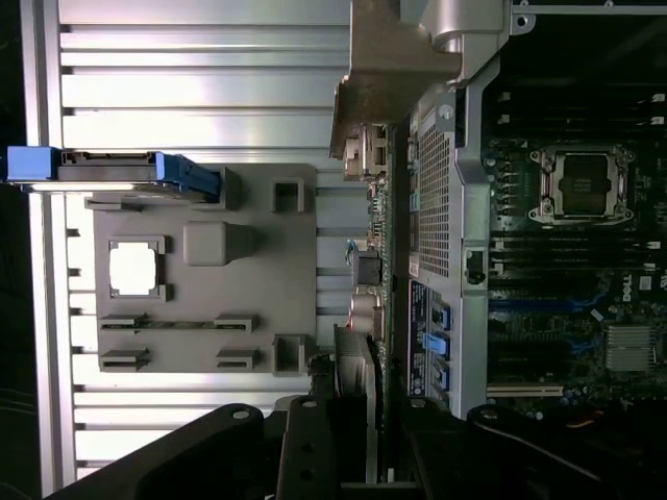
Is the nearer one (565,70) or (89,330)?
(565,70)

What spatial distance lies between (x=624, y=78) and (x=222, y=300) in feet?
1.405

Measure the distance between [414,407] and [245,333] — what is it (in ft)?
1.047

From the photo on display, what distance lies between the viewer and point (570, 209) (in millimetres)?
390

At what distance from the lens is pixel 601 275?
1.297 ft

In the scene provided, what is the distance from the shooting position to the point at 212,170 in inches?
14.14

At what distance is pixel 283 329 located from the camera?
41.1 cm

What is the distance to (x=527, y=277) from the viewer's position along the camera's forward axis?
15.48 inches

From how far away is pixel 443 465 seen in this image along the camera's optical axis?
0.080 meters

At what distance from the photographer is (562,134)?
38.6 cm

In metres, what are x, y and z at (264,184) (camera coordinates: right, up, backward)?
(-0.067, 0.069, -0.402)

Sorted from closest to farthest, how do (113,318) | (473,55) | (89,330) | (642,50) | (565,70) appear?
(473,55)
(642,50)
(565,70)
(113,318)
(89,330)

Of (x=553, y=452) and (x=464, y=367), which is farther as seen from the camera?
(x=464, y=367)

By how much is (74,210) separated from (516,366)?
0.466 metres

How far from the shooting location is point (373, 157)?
4.99 inches

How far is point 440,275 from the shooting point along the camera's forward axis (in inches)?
11.42

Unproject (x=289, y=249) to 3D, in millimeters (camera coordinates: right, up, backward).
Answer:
(-43, 6, -406)

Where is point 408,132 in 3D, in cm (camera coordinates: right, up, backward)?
(7.1, 11.6, -38.7)

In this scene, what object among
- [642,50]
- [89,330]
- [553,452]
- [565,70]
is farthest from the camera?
[89,330]

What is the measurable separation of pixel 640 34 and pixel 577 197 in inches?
5.97

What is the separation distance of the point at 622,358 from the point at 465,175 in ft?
0.965

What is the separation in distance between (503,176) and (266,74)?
0.820 ft
